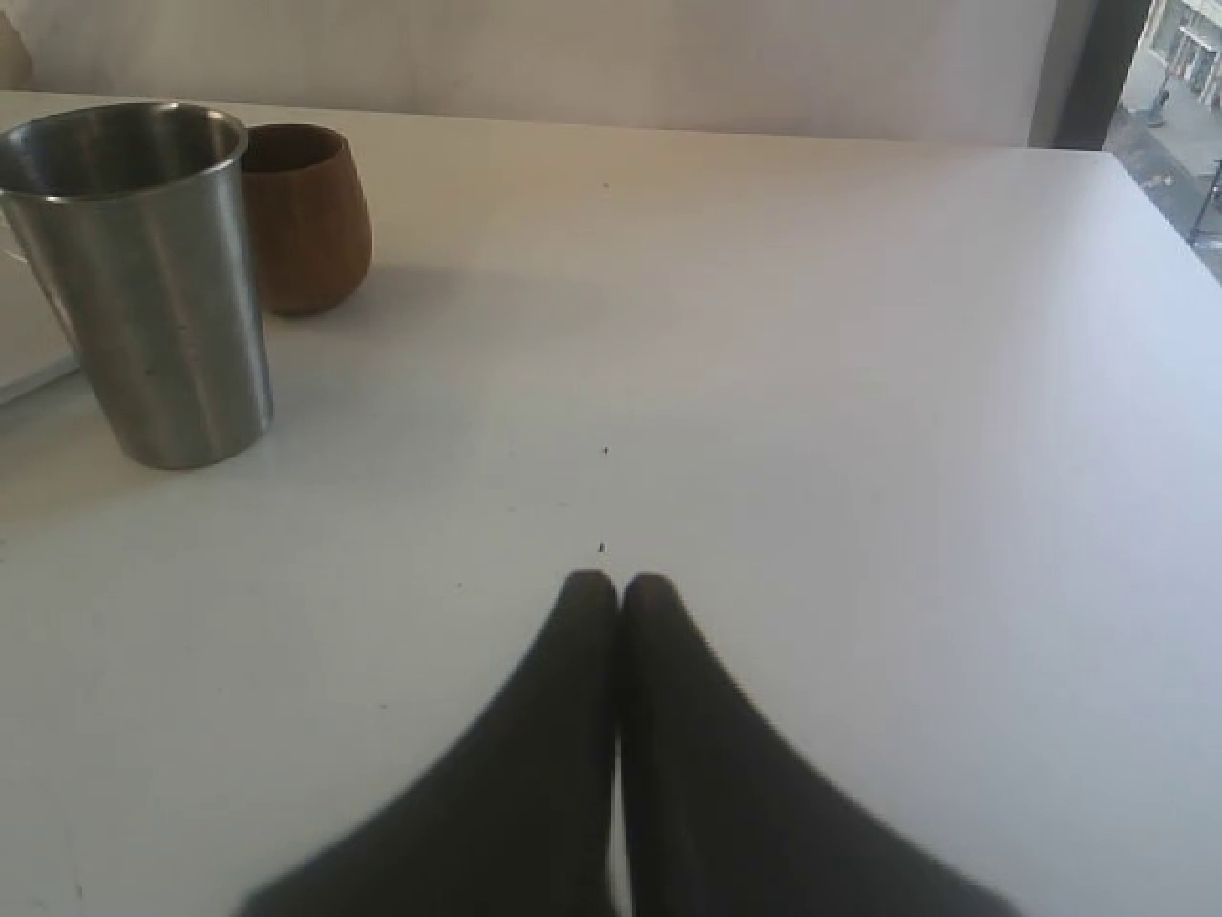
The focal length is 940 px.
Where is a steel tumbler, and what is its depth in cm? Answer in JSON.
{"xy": [147, 287], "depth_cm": 31.3}
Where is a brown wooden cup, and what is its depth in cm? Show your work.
Position in the image: (308, 216)
Edge pixels: (295, 124), (322, 311)
Size in pixels = sqrt((322 - 295)^2 + (311 - 124)^2) = 189 px
Actual size ≈ 9.2 cm
Depth = focal length * actual size / size in pixels = 940 * 9.2 / 189 = 45.8 cm
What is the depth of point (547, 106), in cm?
70.0
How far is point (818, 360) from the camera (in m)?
0.441
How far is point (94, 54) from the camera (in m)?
0.718
